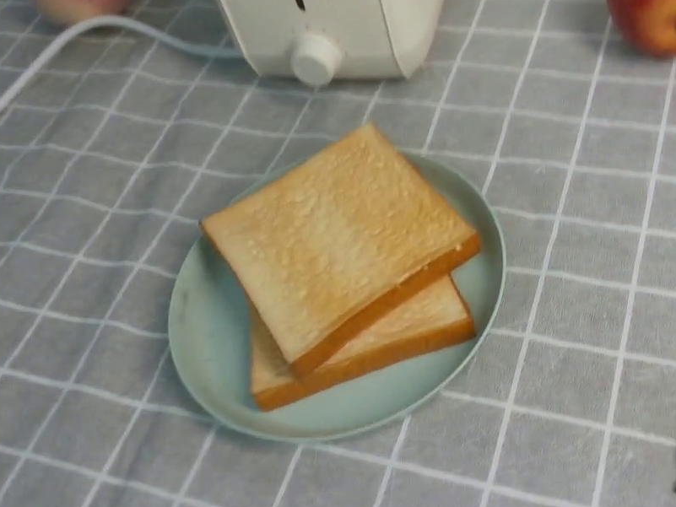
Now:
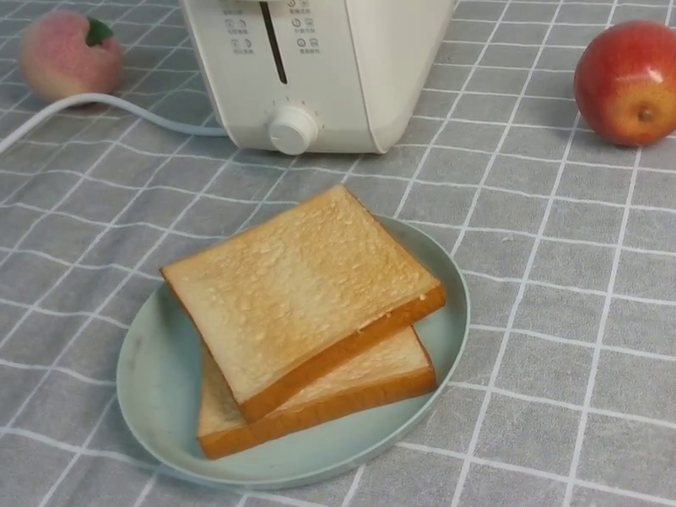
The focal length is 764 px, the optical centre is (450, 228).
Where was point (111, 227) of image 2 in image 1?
[144, 167]
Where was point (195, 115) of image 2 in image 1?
[211, 35]
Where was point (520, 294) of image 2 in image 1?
[554, 233]
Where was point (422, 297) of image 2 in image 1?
[458, 247]
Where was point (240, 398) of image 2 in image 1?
[289, 358]
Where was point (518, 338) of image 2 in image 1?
[554, 281]
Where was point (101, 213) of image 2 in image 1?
[132, 151]
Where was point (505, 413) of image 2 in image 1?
[543, 360]
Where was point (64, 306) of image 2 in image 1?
[109, 255]
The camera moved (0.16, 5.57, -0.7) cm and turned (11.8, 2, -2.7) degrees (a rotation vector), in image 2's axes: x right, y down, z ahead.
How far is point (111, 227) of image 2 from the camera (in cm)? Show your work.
In image 1: (144, 167)
Lens distortion: small
With the camera's turn undone = (144, 167) rotated by (-11.8, -2, 2.7) degrees = (111, 310)
Parallax in y = 310 - 227 = 83 px
Pixels from centre = 310 - 228 = 82 px
Depth = (focal length * move down - pixels from centre * move ahead) / parallax = (764 * 5.57 - 82 * (-0.7)) / 83 = (4255.48 - (-57.4)) / 83 = 4312.88 / 83 = 52.0 cm
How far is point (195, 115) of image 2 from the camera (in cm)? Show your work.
In image 1: (211, 35)
Lens distortion: small
With the camera's turn undone = (211, 35) rotated by (-11.8, -2, 2.7) degrees = (195, 184)
Parallax in y = 184 - 115 = 69 px
Pixels from centre = 184 - 228 = -44 px
Depth = (focal length * move down - pixels from centre * move ahead) / parallax = (764 * 5.57 - (-44) * (-0.7)) / 69 = (4255.48 - 30.8) / 69 = 4224.68 / 69 = 61.2 cm
